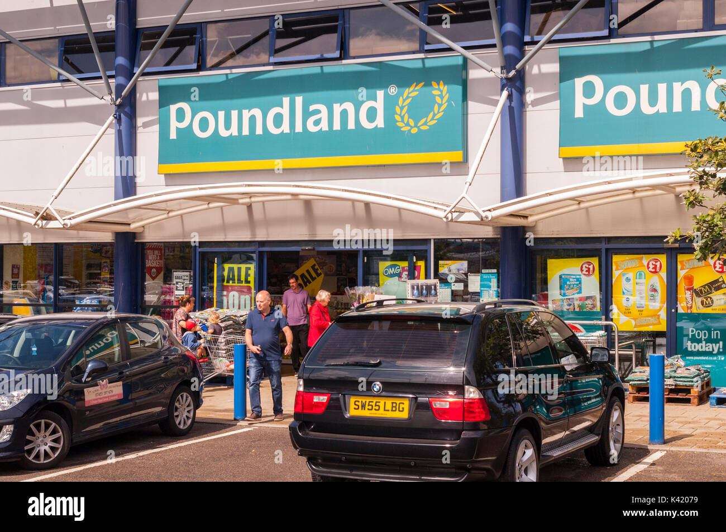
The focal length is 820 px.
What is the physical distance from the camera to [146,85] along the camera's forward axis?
663 inches

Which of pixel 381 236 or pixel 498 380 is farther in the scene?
pixel 381 236

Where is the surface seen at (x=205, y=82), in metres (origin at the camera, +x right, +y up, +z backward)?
(-3.14, 3.64, -16.34)

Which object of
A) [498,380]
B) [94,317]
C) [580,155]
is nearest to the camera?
[498,380]

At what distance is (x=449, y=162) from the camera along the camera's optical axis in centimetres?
1474

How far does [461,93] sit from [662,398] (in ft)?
23.7

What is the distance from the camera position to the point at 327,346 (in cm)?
652

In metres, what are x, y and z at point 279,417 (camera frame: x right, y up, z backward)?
(-1.11, -2.02, -10.91)

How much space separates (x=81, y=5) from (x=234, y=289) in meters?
6.14

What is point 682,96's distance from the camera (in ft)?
43.6

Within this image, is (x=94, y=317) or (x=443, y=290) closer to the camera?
(x=94, y=317)

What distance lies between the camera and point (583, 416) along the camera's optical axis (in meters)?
7.40

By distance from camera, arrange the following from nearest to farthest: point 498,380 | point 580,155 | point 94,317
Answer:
1. point 498,380
2. point 94,317
3. point 580,155

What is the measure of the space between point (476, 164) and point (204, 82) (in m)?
6.19

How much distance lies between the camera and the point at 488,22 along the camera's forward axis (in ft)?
48.6

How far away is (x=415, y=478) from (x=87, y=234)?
535 inches

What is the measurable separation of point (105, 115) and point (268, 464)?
36.9ft

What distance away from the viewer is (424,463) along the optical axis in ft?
19.0

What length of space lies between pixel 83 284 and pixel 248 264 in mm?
4116

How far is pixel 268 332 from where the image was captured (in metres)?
10.7

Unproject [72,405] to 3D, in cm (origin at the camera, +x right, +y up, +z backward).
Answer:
(-293, -141, -830)

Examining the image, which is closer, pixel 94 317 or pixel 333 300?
pixel 94 317

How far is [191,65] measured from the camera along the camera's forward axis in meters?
16.5
